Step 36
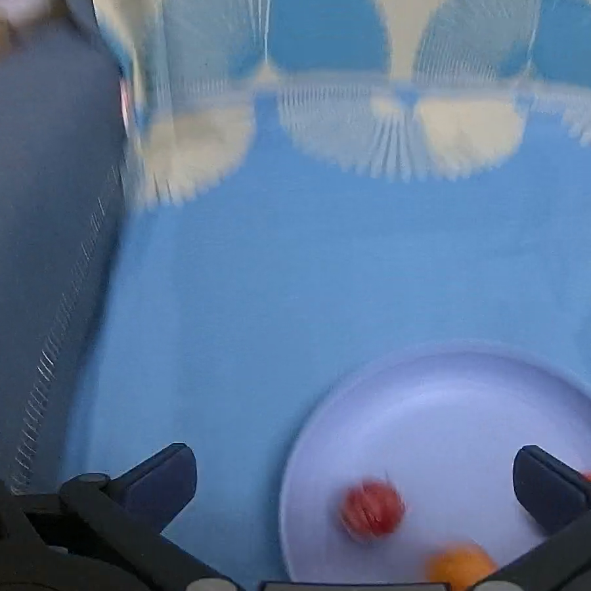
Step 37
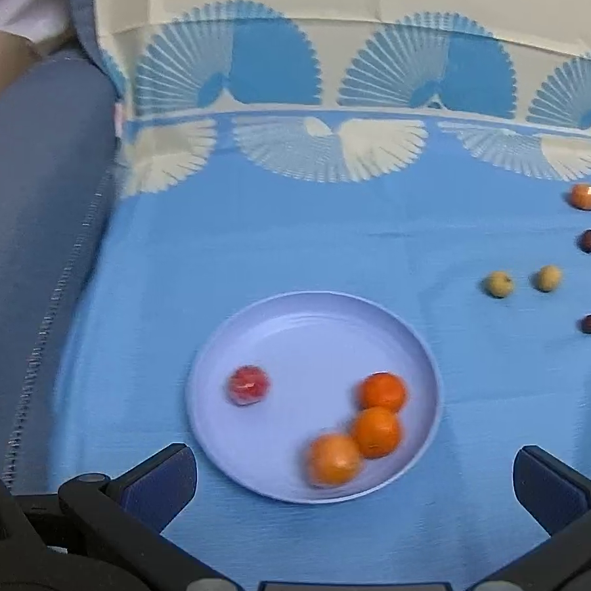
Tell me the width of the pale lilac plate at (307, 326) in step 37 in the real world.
19.8 cm.
